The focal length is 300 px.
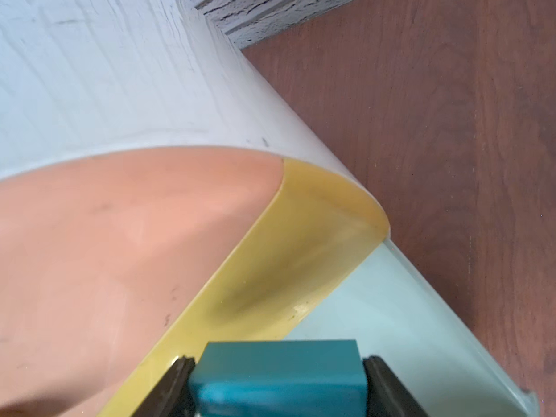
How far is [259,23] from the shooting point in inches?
14.41

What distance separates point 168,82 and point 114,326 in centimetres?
6.7

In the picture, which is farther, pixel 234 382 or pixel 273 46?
pixel 273 46

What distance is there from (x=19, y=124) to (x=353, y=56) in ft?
0.923

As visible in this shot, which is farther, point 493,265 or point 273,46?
point 273,46

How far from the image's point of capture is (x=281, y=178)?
83mm

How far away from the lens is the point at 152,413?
0.223 ft

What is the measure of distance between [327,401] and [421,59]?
0.256 metres

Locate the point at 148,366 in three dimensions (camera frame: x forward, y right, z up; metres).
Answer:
(0.111, -0.047, -0.054)

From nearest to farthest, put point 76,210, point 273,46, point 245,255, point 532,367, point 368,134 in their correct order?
point 76,210 < point 245,255 < point 532,367 < point 368,134 < point 273,46

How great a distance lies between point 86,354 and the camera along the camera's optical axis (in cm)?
8.9

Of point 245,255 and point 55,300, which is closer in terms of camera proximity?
point 55,300

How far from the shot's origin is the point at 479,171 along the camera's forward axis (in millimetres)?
204

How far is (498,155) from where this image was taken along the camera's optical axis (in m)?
0.199

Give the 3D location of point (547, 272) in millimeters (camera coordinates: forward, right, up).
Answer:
(173, 158, -35)

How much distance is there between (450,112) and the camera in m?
0.224

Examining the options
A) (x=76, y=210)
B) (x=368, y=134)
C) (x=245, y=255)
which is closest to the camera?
(x=76, y=210)

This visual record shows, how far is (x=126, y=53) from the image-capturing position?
3.47 inches

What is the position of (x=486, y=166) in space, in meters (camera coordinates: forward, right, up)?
(0.202, 0.142, 0.027)

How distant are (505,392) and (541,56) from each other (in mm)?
199

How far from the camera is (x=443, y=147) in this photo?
22.2 centimetres

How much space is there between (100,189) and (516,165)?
0.761 ft

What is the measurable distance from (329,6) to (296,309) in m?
0.311
